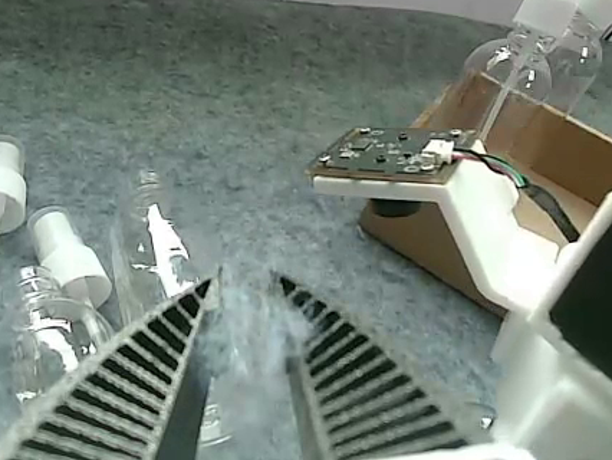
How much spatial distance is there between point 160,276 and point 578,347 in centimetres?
16.7

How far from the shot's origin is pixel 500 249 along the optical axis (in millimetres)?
166

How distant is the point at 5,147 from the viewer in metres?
0.264

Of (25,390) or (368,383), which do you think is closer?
(368,383)

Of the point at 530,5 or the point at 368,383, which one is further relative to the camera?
the point at 530,5

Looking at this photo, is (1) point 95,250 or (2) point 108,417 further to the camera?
(1) point 95,250

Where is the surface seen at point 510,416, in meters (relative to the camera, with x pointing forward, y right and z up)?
(0.165, 0.049, -0.045)

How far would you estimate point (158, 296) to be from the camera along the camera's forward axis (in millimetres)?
255

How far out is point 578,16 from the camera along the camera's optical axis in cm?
33.9

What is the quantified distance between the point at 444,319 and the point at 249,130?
0.145 m

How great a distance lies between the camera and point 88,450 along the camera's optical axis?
3.42 inches

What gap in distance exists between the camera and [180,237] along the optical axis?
0.927 ft

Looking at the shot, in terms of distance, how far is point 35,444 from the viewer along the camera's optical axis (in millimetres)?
86

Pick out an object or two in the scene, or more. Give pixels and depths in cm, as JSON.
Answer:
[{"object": "capped bottle", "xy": [49, 334], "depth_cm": 22.7}]

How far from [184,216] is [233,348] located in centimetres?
18.4

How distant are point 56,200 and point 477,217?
0.611ft

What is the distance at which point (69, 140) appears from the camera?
30.3 centimetres

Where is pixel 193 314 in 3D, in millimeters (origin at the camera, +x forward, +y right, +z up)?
(123, -21, -16)
